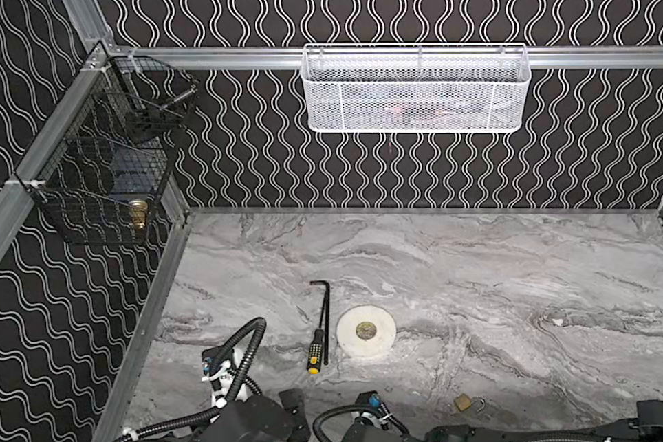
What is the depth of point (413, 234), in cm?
118.6
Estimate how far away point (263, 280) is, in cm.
110.2
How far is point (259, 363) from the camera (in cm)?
97.5
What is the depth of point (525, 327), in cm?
102.6
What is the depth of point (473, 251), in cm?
115.1
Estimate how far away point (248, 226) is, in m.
1.192
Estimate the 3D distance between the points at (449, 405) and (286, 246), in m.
0.508
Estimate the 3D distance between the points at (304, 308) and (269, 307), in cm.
7.2
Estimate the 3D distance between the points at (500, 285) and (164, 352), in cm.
68.8
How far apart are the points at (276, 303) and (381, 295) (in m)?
0.218
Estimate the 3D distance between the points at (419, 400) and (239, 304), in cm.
42.3
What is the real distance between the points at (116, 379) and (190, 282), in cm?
23.4
